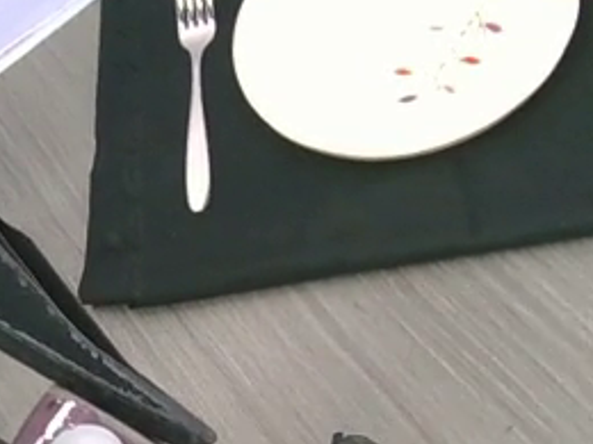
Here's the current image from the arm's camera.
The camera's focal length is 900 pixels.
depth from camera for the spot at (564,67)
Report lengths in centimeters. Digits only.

56.1

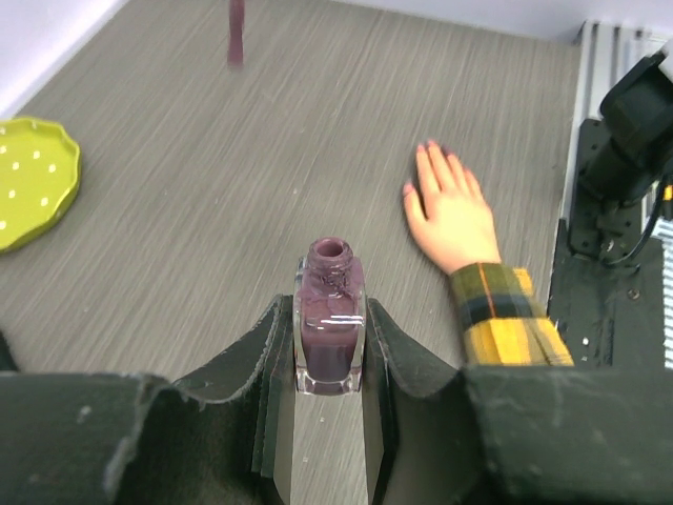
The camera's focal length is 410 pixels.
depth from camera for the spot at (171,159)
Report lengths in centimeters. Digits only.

50.3

